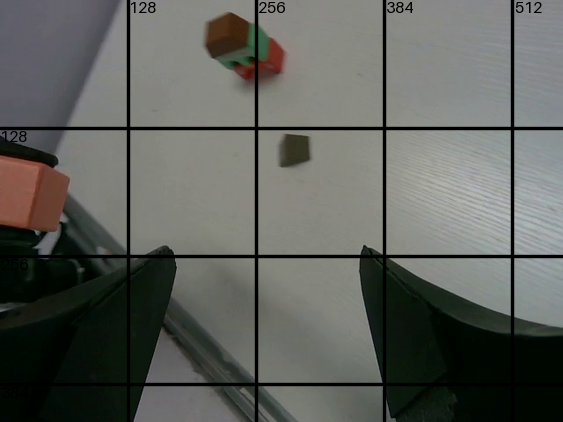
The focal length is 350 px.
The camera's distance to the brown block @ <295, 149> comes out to 38 cm.
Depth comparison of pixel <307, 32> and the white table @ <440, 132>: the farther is pixel <307, 32>.
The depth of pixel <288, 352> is 35 cm.
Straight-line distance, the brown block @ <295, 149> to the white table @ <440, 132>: 14 cm.
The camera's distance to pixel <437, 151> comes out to 31 cm.
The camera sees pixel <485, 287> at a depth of 27 cm.
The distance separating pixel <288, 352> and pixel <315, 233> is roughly 12 cm.
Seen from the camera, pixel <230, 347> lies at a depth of 39 cm.
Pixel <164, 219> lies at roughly 49 cm from the camera.
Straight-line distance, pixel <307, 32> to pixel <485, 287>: 34 cm.
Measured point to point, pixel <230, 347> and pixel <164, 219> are 20 cm apart.
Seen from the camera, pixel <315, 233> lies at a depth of 36 cm.
